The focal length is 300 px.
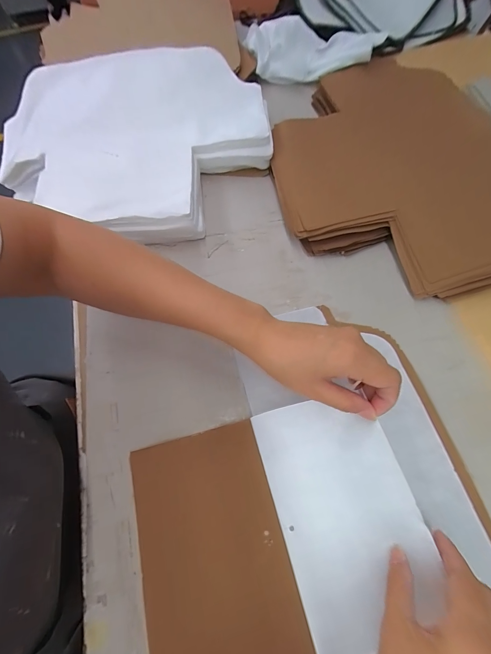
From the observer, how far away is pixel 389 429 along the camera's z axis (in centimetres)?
31.0

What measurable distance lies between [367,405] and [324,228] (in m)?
0.235

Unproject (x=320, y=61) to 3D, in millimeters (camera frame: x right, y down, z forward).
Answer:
(131, -464, 518)

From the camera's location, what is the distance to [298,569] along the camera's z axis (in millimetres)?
261

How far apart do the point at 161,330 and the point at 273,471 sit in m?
0.203

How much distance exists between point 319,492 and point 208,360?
17.6cm

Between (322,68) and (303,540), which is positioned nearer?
(303,540)

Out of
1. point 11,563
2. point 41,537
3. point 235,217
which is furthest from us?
point 235,217

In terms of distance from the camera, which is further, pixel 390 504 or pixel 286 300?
pixel 286 300

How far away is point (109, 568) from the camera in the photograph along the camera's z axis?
0.265m

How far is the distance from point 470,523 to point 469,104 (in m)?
0.582

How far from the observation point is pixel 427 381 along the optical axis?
0.332 m

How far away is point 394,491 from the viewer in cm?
25.0

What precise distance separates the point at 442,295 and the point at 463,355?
7.5cm

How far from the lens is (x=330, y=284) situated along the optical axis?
14.95 inches

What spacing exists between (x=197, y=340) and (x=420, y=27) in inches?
28.29

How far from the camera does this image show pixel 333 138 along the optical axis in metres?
0.473

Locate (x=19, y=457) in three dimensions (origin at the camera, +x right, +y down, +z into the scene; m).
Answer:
(-0.159, 0.092, 0.209)

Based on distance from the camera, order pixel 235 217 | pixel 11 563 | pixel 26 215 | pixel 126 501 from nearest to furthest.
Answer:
pixel 11 563
pixel 26 215
pixel 126 501
pixel 235 217

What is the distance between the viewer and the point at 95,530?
0.278 m

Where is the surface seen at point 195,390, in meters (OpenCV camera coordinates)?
(-0.056, 0.072, 0.338)

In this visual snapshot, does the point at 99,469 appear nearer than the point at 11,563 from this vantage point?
No

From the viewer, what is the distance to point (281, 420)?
0.969 feet
